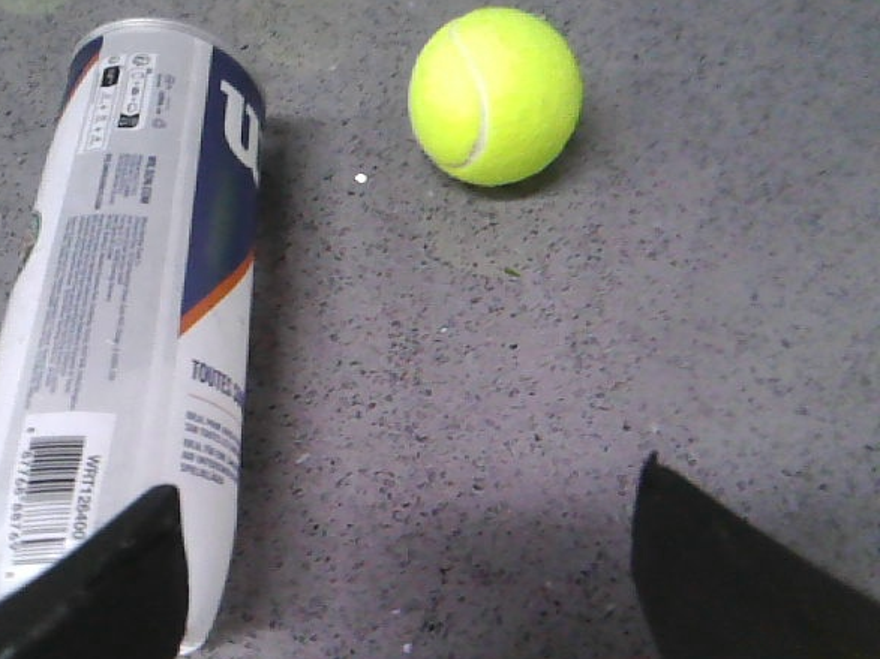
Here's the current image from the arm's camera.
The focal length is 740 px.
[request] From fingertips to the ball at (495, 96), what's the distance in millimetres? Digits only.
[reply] 187
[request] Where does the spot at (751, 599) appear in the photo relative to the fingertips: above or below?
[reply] below
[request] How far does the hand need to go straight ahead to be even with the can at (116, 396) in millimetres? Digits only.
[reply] 80
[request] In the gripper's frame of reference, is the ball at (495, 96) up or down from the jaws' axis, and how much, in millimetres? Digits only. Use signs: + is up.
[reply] 55
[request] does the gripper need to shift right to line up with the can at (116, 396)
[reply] no
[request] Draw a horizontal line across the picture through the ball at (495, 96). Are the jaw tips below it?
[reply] yes
